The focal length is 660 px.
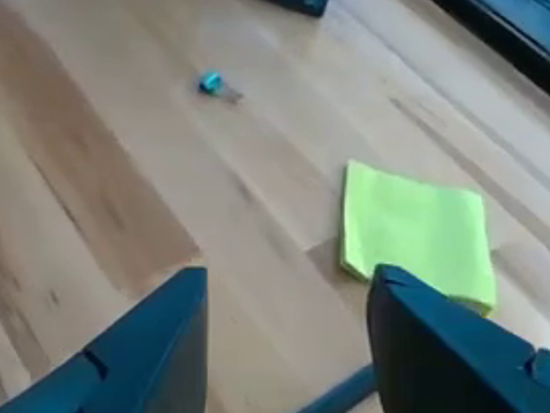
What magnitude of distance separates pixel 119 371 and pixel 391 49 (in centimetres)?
41.8

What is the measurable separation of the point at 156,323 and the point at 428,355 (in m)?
0.034

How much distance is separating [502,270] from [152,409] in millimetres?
302

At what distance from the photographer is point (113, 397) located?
0.210ft

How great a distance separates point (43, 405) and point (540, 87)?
0.486m

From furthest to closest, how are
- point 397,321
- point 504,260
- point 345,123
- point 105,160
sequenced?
point 345,123, point 504,260, point 105,160, point 397,321

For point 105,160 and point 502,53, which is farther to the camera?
point 502,53

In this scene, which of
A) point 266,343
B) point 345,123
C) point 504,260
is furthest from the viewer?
point 345,123

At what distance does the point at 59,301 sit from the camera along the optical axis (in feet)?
0.807

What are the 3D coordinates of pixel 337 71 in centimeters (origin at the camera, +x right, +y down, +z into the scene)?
(3.9, -8.5, 41.5)

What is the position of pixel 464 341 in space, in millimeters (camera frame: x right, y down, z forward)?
(22, 16, 80)

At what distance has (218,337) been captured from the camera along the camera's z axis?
259mm

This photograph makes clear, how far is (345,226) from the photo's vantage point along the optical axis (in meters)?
0.317

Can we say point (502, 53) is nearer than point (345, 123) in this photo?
No

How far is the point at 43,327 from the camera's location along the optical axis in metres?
0.237

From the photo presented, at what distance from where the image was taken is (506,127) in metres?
0.433

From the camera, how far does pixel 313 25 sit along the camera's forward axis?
1.460ft

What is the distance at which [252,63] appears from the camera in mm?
393

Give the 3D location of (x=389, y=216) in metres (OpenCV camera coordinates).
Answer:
(0.057, 0.005, 0.333)

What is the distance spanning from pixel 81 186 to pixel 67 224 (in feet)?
0.075

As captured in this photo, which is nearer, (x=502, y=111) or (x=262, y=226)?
(x=262, y=226)

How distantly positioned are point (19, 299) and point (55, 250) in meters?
0.027

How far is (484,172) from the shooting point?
391 mm
